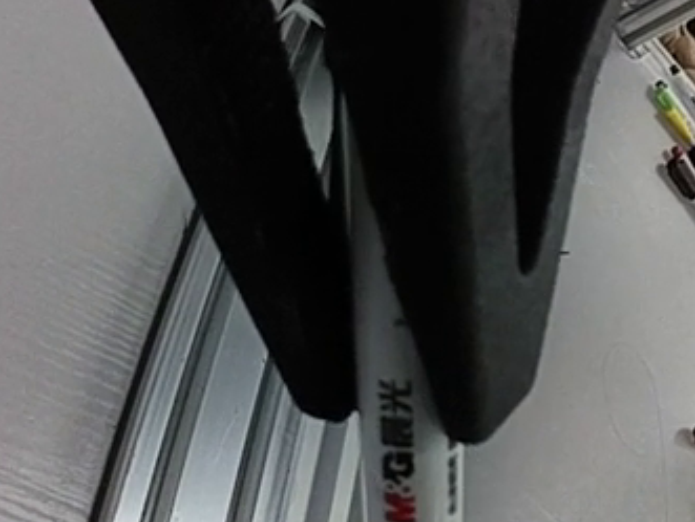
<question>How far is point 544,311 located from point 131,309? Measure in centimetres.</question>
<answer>20.6 centimeters</answer>
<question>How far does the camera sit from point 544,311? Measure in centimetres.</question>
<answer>6.6 centimeters</answer>
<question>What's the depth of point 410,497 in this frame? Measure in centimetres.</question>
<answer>6.4 centimeters</answer>
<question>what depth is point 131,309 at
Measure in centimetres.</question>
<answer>24.8 centimeters</answer>
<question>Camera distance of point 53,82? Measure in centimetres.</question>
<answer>25.5 centimeters</answer>
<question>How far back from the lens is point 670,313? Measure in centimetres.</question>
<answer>49.4 centimeters</answer>
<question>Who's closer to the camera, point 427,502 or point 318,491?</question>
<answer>point 427,502</answer>
